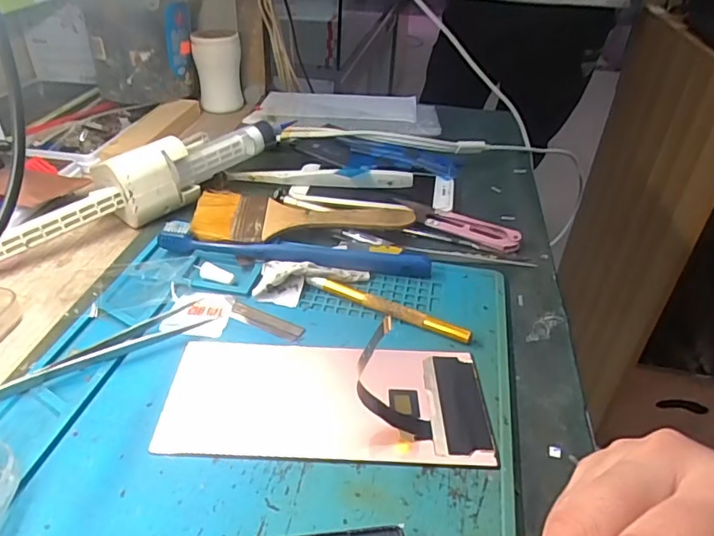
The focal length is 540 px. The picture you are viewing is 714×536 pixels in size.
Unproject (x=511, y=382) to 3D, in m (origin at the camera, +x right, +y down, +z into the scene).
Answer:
(0.081, 0.061, 0.291)

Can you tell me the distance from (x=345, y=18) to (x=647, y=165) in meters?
0.665

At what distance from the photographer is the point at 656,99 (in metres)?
0.926

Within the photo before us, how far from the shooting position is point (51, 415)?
252 millimetres

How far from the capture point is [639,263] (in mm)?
972

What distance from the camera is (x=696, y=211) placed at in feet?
2.515

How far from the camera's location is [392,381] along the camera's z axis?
284 millimetres

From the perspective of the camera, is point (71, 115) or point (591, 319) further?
point (591, 319)

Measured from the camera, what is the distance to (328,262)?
359 mm

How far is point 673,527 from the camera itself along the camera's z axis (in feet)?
0.522

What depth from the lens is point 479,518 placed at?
22.8cm

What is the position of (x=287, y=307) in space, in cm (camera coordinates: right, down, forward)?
(-4.3, 2.4, 32.9)

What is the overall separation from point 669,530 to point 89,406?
24.5 cm

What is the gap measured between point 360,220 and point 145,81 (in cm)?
33.9

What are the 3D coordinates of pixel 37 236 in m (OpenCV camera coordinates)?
(-0.219, -0.021, 0.352)

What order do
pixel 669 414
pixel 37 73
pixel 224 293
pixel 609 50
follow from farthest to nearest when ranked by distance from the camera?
pixel 609 50
pixel 669 414
pixel 37 73
pixel 224 293

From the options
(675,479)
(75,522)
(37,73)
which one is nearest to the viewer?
(675,479)

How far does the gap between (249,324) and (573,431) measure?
0.182 m

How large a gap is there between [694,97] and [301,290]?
77.6 centimetres

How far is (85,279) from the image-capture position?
348 millimetres

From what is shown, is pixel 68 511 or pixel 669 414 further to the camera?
pixel 669 414

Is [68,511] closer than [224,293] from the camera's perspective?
Yes

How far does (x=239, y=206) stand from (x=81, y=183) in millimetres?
138
